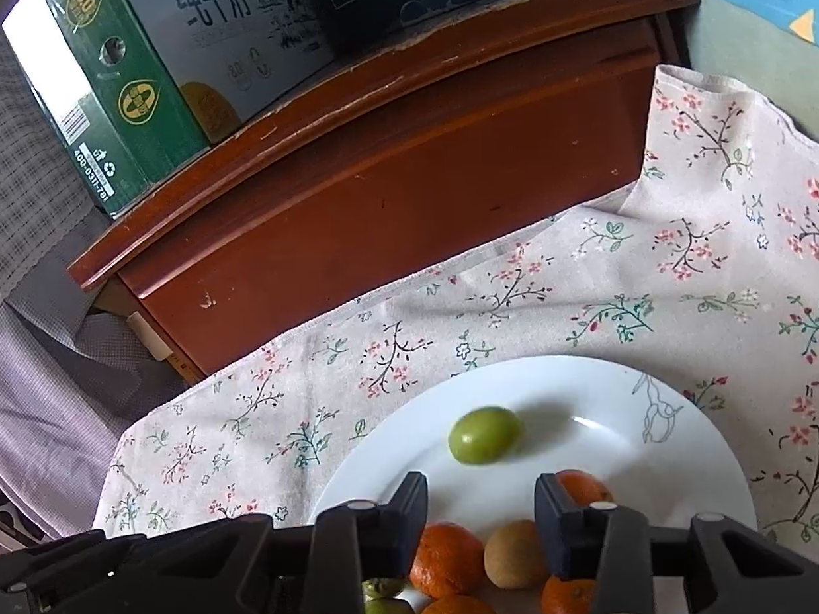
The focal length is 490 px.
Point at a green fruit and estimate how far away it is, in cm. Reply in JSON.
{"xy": [484, 433], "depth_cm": 22.4}
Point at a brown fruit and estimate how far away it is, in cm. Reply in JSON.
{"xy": [514, 561], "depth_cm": 17.5}
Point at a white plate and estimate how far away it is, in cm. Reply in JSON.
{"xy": [602, 418], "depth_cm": 22.0}
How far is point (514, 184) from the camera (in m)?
0.317
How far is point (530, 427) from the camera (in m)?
0.236
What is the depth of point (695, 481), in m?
0.179
